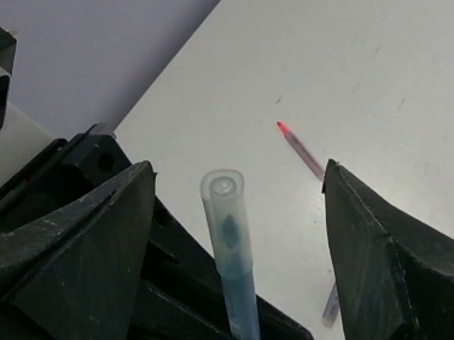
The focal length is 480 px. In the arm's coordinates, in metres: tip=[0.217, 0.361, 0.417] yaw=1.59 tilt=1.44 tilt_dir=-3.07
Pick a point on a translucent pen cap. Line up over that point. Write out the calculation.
Translucent pen cap: at (221, 185)
Where the gripper would land: (419, 332)
Gap right in the picture ≈ 0.002 m
Gap up in the picture ≈ -0.009 m (as if seen from straight overhead; perspective puts the point's pixel above the landing spot)
Picture right, in the arm's axes = (cos(yaw), sin(yaw)) = (cos(1.59), sin(1.59)) = (-0.019, 1.000)
Picture up, in the arm's axes = (-sin(yaw), cos(yaw)) = (-1.000, -0.019)
Move = gap right * picture right + gap up * picture up = 0.002 * (-0.019, 1.000) + (-0.009) * (-1.000, -0.019) = (0.009, 0.002) m
Target = tip + move = (0.217, 0.361) + (0.009, 0.002) = (0.226, 0.363) m
Distance to move = sqrt(0.009^2 + 0.002^2) = 0.009 m
Lined up before the move (within 0.02 m)? 0.009 < 0.02, so yes
